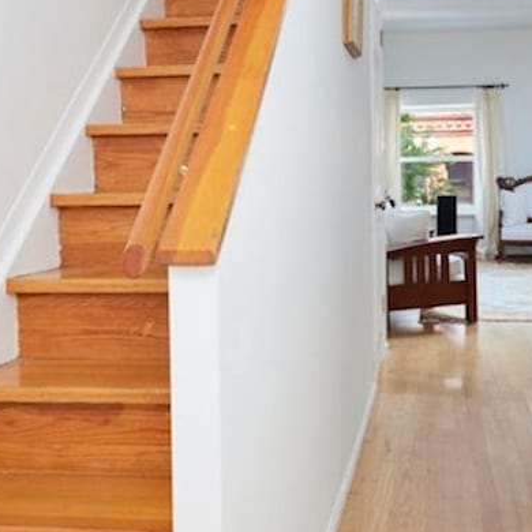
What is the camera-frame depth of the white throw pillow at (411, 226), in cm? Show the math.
Edges: (384, 228), (433, 228)
Actual size across the line of sight: about 33.1 cm
Size in the image = 433 - 384 = 49 px
Focal length: about 780 px
Depth = focal length * actual size / size in the image = 780 * 33.1 / 49 = 526.9 cm
